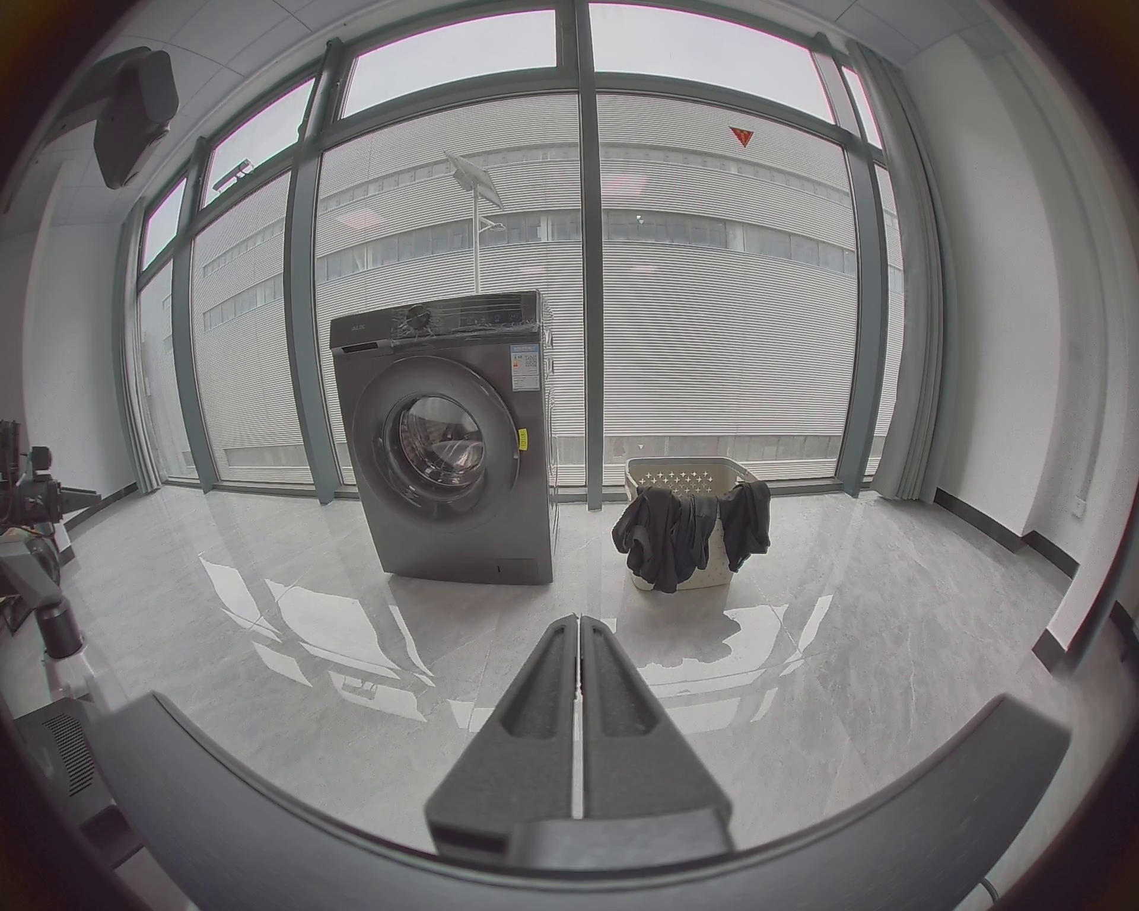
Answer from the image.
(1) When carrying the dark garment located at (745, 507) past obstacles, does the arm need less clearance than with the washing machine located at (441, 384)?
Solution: yes
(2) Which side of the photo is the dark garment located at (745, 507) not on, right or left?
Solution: left
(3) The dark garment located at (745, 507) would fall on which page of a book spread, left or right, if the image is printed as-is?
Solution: right
